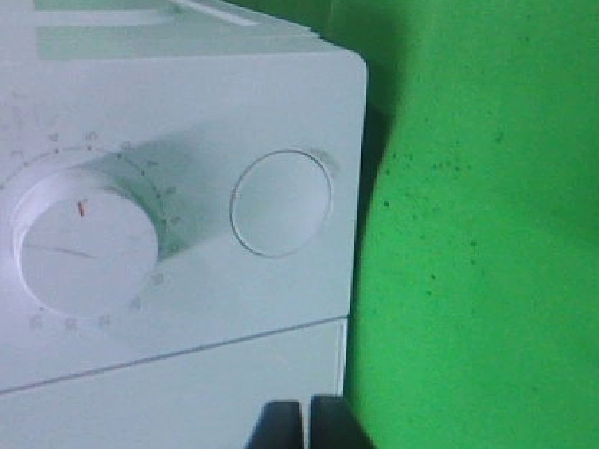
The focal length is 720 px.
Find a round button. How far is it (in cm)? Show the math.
Position in the image: (281, 205)
Endpoints: (281, 151), (281, 255)
Apparent span = 255 - 151 = 104 px
True span ≈ 3.4 cm
Depth = focal length · true span / apparent span = 720 · 3.4 / 104 = 23.5 cm
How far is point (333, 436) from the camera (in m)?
0.100
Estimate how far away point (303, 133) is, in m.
0.216
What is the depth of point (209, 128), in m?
0.204
